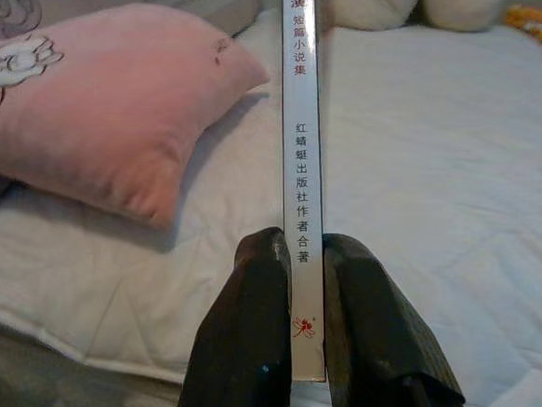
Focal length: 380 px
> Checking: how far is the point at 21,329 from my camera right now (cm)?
30.3
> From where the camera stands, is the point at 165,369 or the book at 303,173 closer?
book at 303,173
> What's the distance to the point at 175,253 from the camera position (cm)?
34.2
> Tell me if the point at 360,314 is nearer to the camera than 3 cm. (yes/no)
no
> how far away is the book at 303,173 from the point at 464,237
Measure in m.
0.314
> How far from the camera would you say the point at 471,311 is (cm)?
29.5
